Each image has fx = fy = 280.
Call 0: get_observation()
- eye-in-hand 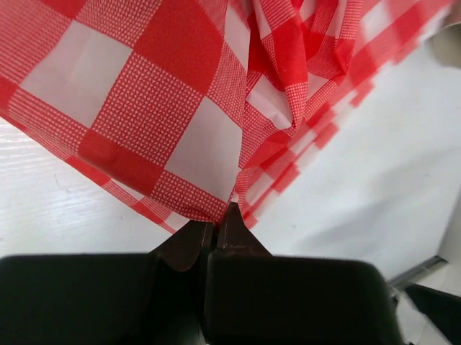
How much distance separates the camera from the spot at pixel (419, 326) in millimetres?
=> The spot at pixel (419, 326) has a depth from the camera of 705mm.
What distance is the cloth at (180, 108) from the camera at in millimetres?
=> In camera coordinates, the cloth at (180, 108) has a depth of 121mm.
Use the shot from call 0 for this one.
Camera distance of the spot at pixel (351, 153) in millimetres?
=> Measured from the camera, the spot at pixel (351, 153) is 338mm away.
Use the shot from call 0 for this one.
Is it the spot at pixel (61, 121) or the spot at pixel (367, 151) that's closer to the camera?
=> From the camera's viewpoint, the closer of the spot at pixel (61, 121) and the spot at pixel (367, 151) is the spot at pixel (61, 121).
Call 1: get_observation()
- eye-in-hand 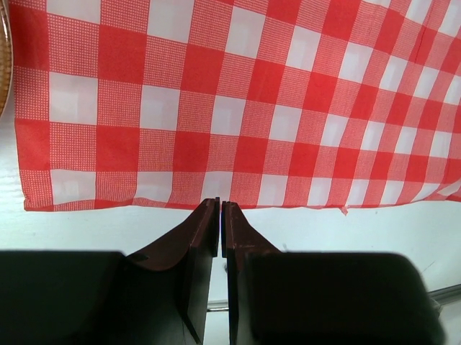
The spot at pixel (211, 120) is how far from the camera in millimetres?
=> In camera coordinates, the spot at pixel (211, 120) has a depth of 232mm.
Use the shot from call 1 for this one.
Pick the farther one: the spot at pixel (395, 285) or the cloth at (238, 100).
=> Checking the spot at pixel (395, 285) against the cloth at (238, 100), the farther from the camera turns out to be the cloth at (238, 100).
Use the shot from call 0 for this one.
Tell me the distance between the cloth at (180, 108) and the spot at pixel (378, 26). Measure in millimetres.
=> The Euclidean distance from the cloth at (180, 108) to the spot at pixel (378, 26) measures 254mm.
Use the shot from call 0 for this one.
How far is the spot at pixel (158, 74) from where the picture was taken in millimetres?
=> From the lens, the spot at pixel (158, 74) is about 119mm away.
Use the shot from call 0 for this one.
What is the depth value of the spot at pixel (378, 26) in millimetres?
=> The distance from the camera to the spot at pixel (378, 26) is 273mm.
